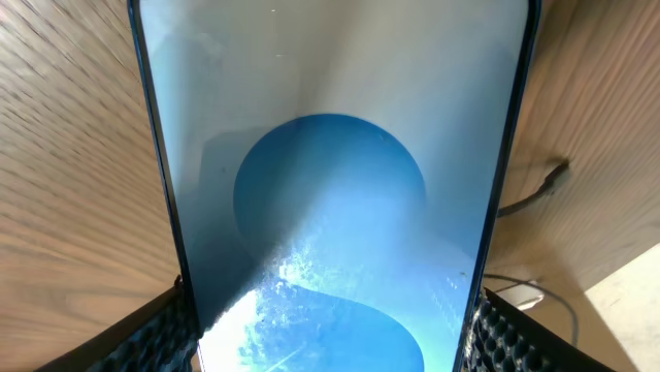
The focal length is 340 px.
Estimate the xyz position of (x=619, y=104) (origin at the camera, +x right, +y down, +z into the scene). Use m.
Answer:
(0.146, -0.042, 0.169)

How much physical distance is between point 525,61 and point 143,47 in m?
0.071

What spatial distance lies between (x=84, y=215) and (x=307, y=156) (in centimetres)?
12.6

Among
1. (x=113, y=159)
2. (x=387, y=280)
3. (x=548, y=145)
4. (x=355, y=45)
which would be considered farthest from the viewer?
(x=548, y=145)

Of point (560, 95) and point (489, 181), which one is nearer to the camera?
point (489, 181)

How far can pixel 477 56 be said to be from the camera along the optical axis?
0.061 metres

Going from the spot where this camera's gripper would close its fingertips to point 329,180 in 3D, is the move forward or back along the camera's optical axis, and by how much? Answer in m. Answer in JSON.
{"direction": "back", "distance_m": 0.024}

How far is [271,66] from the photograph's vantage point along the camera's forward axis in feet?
0.206

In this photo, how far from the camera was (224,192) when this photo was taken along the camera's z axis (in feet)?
0.242

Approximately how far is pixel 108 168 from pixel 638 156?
0.312 m

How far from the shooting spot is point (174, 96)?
0.066 meters

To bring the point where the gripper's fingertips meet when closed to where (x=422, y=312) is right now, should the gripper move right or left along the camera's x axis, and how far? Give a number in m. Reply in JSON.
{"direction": "right", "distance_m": 0.024}

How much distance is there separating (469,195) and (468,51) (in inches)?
1.17

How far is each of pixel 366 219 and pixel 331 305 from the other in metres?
0.026

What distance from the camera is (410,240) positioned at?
0.252 ft

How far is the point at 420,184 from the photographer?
0.236ft

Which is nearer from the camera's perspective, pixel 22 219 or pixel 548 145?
pixel 22 219

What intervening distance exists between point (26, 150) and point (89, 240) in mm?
64

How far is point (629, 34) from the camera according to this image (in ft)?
0.426

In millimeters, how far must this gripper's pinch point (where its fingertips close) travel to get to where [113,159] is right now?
93

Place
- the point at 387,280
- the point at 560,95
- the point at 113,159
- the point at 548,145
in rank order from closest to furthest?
the point at 387,280 < the point at 113,159 < the point at 560,95 < the point at 548,145

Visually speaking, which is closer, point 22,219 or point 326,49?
point 326,49

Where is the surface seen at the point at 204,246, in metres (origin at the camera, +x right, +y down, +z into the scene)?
(-0.030, 0.014, 0.080)

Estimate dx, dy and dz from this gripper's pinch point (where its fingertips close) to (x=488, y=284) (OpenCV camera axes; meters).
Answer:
(0.219, 0.104, 0.372)

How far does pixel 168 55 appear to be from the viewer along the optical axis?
0.062 meters

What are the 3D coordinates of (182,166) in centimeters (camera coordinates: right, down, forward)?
(-3.2, -0.4, 7.2)

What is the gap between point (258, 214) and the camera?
0.076 m
